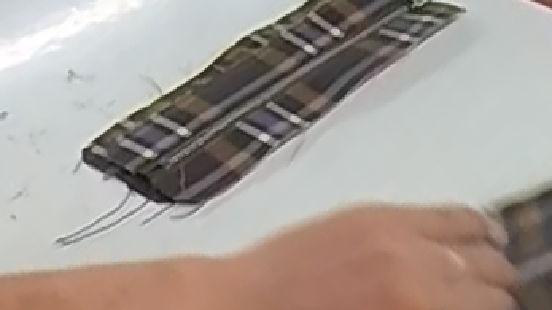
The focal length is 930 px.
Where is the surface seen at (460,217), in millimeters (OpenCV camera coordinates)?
(71, 24, 357)

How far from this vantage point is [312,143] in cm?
50.6

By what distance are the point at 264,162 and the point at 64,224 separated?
0.109m

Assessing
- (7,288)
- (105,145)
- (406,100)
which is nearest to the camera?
(7,288)

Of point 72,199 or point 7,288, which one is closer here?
point 7,288

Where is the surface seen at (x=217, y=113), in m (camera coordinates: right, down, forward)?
(-0.032, -0.023, 0.512)

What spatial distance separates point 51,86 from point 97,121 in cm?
4.1

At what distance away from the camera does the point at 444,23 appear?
0.588 metres

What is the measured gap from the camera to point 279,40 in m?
0.567

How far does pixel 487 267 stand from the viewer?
0.360 metres

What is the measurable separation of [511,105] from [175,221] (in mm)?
296

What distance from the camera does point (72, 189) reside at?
46.7 centimetres

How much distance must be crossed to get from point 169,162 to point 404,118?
162mm

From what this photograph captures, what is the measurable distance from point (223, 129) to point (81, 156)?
0.249ft

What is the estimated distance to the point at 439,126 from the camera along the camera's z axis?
0.607 m

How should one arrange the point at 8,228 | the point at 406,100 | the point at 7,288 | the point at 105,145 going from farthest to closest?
1. the point at 406,100
2. the point at 105,145
3. the point at 8,228
4. the point at 7,288

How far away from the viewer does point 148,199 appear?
18.18 inches

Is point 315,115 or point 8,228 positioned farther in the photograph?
point 315,115

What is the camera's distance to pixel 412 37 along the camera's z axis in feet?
1.887

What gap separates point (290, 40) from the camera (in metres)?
0.564

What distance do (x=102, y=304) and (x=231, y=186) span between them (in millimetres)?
187

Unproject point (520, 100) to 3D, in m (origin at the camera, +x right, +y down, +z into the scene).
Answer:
(0.172, -0.038, 0.653)

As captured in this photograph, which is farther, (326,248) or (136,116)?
(136,116)
